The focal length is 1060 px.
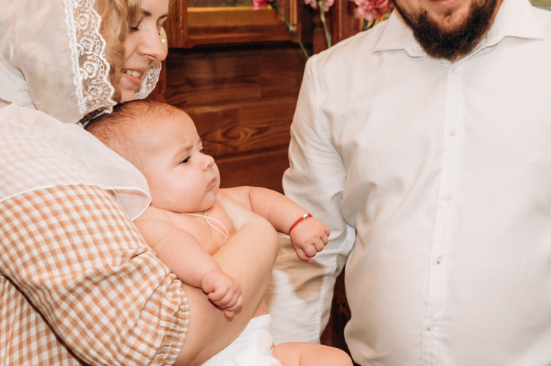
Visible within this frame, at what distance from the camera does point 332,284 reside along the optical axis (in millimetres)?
2302

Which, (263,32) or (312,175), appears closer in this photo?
(312,175)

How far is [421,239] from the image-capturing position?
6.77ft

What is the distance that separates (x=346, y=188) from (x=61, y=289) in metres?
1.01

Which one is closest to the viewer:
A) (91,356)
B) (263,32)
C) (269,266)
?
(91,356)

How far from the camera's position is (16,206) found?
4.33 feet

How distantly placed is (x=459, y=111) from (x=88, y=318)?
1027 millimetres

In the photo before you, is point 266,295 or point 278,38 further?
point 278,38

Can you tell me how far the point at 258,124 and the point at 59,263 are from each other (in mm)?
2169

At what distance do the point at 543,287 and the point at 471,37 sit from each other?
507 millimetres

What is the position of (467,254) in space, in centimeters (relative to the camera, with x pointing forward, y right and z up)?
(202, 37, -14)

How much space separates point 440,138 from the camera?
6.85 feet

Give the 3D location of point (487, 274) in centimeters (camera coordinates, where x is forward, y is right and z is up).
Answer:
(201, 41, -18)

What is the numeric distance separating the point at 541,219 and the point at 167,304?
0.95 m

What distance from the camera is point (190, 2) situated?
10.2 feet

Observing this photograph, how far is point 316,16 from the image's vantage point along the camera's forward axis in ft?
12.1

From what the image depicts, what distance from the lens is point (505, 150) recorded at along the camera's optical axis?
2033 millimetres

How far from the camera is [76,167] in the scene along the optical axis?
4.51ft

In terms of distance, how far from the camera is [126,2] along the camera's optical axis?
4.83ft

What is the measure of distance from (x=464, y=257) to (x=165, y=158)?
703mm

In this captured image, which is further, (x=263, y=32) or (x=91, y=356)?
(x=263, y=32)

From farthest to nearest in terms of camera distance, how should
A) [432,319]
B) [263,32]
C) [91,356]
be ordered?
1. [263,32]
2. [432,319]
3. [91,356]

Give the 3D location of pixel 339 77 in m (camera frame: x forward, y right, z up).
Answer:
(2.26, 0.14, 0.22)
